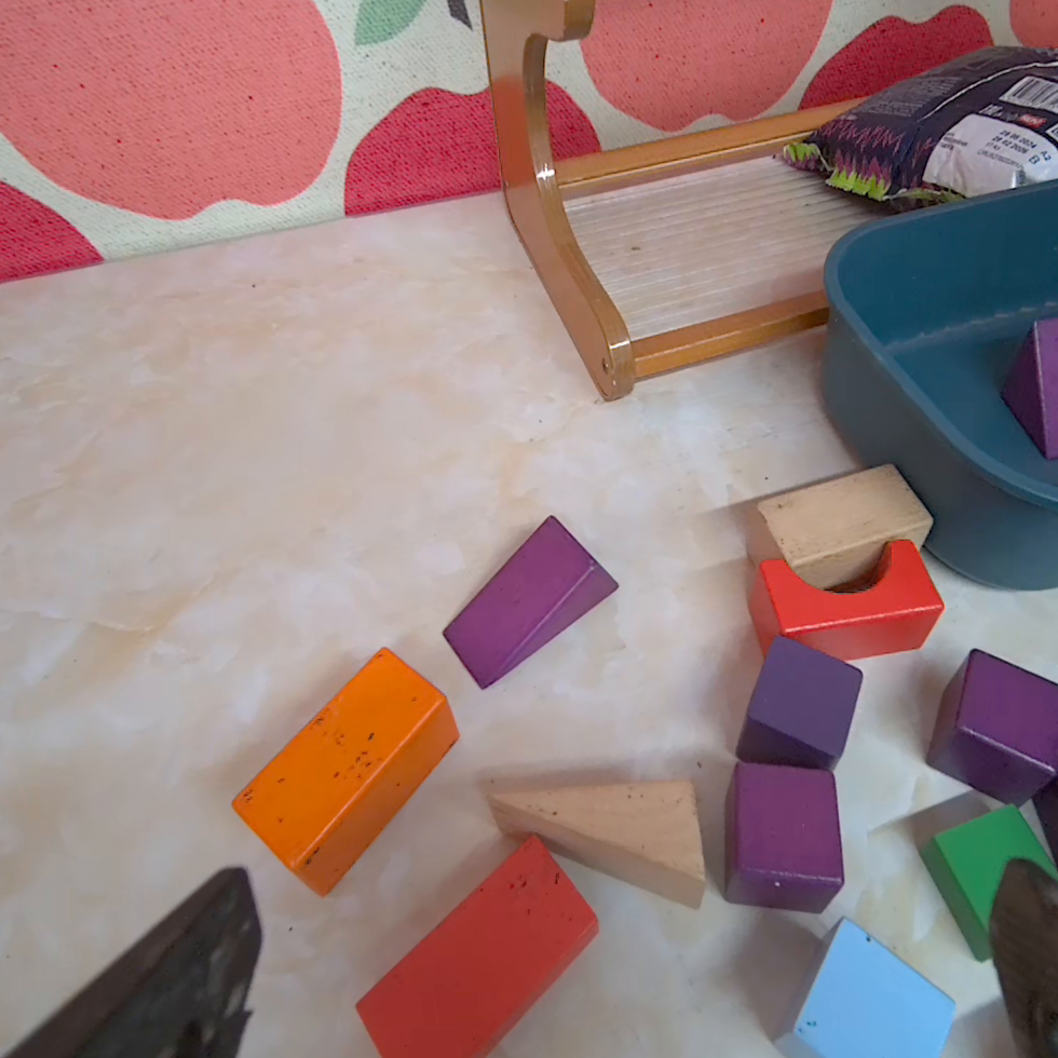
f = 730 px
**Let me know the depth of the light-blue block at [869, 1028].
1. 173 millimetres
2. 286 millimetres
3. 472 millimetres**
1.

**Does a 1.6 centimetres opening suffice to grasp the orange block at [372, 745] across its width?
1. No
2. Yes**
1.

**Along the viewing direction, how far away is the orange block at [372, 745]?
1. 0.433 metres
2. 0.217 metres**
2.

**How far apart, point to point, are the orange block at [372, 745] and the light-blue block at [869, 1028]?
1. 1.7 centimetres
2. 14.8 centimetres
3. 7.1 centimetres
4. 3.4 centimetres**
2.

